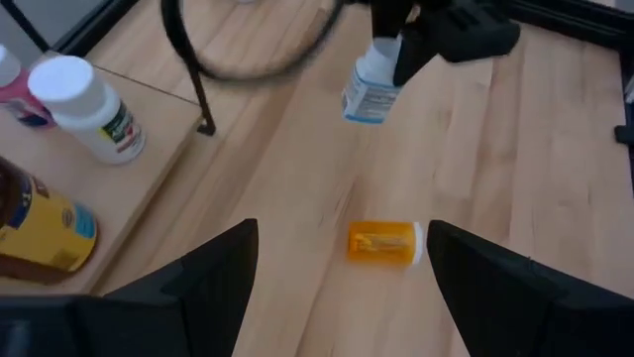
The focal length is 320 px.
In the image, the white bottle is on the left.
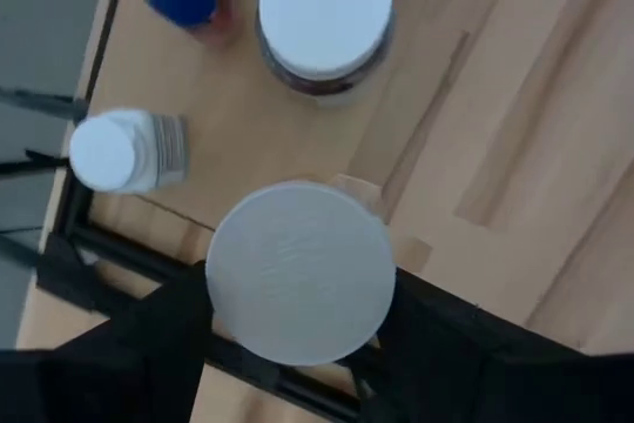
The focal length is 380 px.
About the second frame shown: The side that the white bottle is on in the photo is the left.
